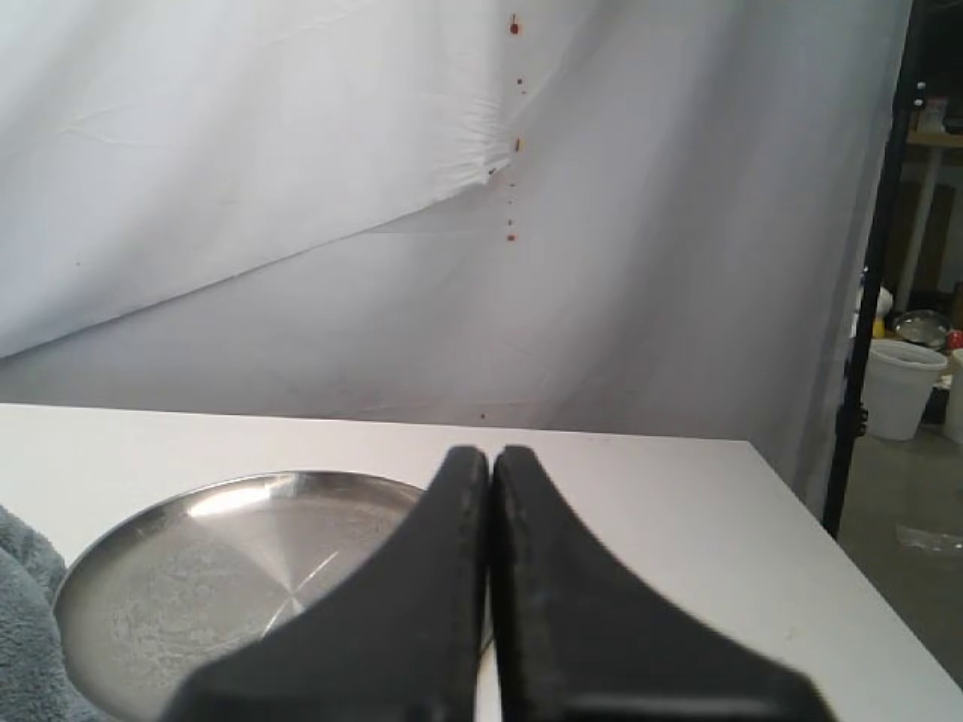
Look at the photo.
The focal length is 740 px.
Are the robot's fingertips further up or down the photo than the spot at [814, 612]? Up.
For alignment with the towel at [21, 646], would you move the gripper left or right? Left.
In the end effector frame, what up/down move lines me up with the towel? Down 16.1 centimeters.
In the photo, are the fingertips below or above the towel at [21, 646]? Above.
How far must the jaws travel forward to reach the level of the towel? 15.0 centimeters.
